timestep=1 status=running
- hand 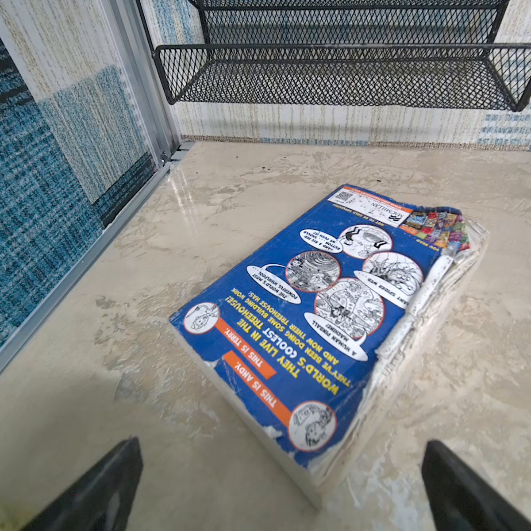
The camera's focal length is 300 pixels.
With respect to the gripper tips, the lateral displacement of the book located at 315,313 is two centimetres right.
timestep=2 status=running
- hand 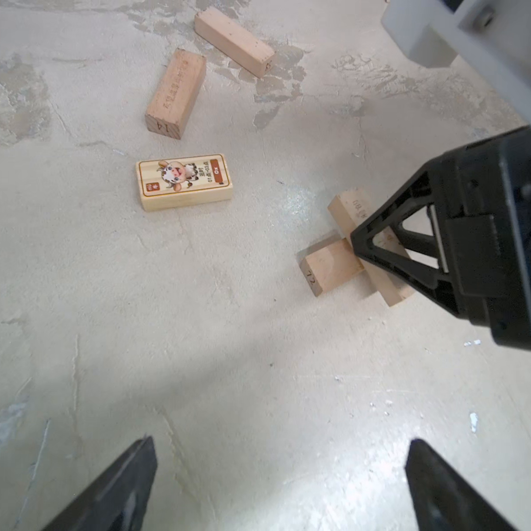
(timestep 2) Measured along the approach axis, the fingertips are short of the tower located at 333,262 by twelve centimetres.
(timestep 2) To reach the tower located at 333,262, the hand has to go right.
